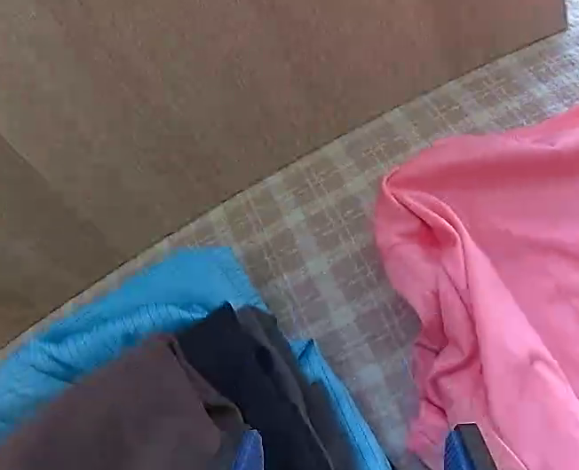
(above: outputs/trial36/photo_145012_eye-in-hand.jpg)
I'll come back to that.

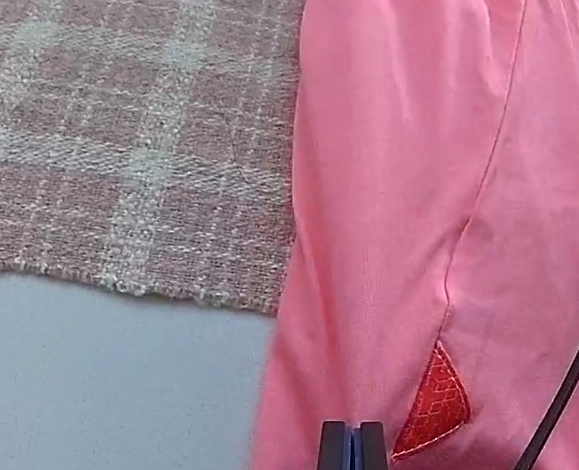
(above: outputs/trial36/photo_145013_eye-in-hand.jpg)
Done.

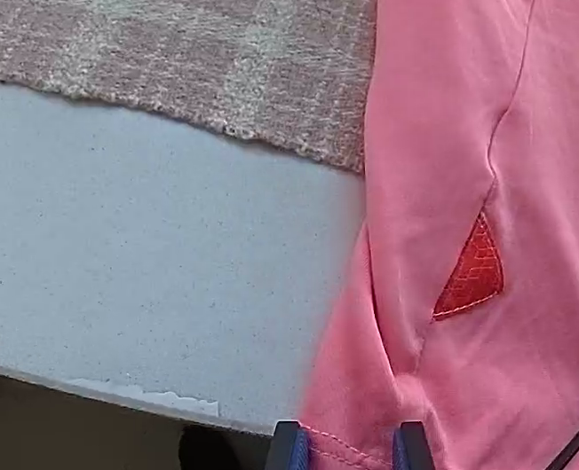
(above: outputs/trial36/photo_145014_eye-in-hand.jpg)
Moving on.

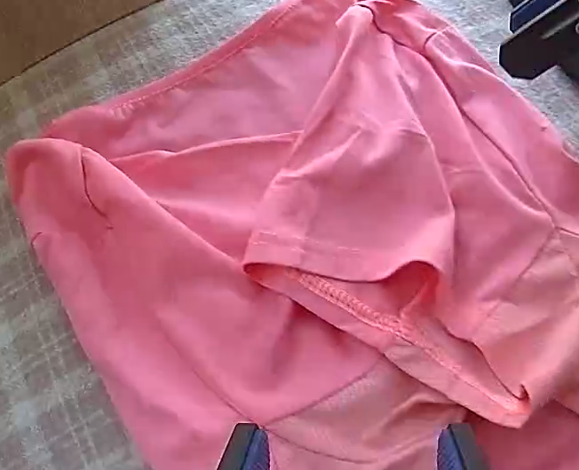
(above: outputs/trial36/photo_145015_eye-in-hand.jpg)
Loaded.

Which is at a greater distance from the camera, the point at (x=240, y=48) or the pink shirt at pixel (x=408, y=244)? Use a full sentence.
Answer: Comparing how far the point at (x=240, y=48) and the pink shirt at pixel (x=408, y=244) are from the camera, the farther is the point at (x=240, y=48).
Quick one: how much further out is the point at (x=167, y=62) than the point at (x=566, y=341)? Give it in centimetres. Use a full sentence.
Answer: The point at (x=167, y=62) is farther from the camera than the point at (x=566, y=341) by 9.3 cm.
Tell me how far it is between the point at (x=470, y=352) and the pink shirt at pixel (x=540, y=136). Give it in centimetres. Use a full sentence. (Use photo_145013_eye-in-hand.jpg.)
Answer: The Euclidean distance from the point at (x=470, y=352) to the pink shirt at pixel (x=540, y=136) measures 8.5 cm.
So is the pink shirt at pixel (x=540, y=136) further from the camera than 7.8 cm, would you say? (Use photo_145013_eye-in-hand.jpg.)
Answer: Yes.
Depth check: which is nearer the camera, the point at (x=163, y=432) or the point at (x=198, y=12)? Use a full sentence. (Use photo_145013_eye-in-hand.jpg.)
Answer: Between the point at (x=163, y=432) and the point at (x=198, y=12), the one closer to the camera is the point at (x=163, y=432).
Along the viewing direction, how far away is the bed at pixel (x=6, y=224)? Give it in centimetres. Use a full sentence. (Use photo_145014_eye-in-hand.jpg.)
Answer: Looking through the camera, the bed at pixel (x=6, y=224) is about 12.6 cm away.
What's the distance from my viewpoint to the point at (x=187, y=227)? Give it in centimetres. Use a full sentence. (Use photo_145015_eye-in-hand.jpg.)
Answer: Measured from the camera, the point at (x=187, y=227) is 23.2 cm away.
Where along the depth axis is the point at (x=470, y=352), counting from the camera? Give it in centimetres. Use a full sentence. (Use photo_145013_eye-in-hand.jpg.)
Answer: The camera is separated from the point at (x=470, y=352) by 13.9 cm.
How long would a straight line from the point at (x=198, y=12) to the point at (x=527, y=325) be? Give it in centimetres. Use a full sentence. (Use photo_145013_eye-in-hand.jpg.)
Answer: In the real scene, the point at (x=198, y=12) and the point at (x=527, y=325) are separated by 14.3 cm, point to point.
